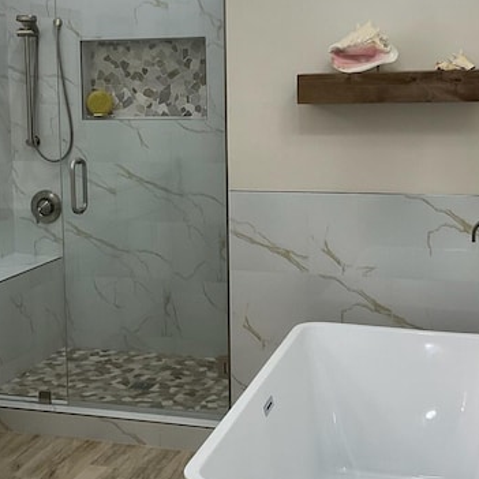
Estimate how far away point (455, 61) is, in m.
3.326
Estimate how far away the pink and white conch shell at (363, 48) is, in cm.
338.9
